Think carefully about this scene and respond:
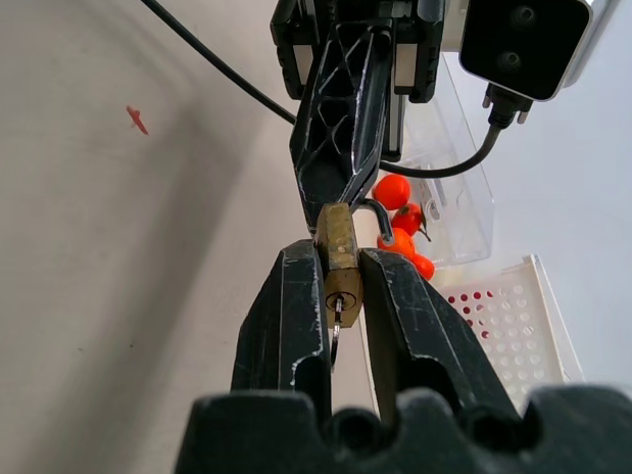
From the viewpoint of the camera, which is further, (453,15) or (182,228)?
(182,228)

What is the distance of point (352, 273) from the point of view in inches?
3.60

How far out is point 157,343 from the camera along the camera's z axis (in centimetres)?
17.6

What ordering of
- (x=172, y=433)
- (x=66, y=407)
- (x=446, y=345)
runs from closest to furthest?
1. (x=446, y=345)
2. (x=66, y=407)
3. (x=172, y=433)

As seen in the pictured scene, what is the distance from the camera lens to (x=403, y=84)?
15.4 centimetres

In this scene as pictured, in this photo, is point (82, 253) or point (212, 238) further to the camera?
point (212, 238)

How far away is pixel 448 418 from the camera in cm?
5.0

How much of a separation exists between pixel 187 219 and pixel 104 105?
66 millimetres

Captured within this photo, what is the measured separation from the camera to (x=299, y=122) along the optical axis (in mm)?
127

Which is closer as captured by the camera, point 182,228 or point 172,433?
point 172,433

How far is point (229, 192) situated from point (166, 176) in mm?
45

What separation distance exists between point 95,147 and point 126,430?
0.390ft

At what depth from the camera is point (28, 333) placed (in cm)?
13.5

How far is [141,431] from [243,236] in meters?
0.116

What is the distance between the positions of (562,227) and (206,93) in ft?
1.783

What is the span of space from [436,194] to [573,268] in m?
0.251

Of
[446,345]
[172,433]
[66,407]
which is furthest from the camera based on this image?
[172,433]

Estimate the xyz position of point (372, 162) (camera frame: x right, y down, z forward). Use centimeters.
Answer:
(1.7, -2.3, 12.3)

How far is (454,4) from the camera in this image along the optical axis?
0.152 m

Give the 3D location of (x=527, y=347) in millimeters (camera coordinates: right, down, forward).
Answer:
(216, 113, 412)

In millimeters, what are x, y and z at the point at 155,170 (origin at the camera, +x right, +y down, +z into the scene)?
(-80, -34, 199)

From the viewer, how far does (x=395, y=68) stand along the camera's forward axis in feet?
0.486

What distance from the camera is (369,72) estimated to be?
5.04 inches
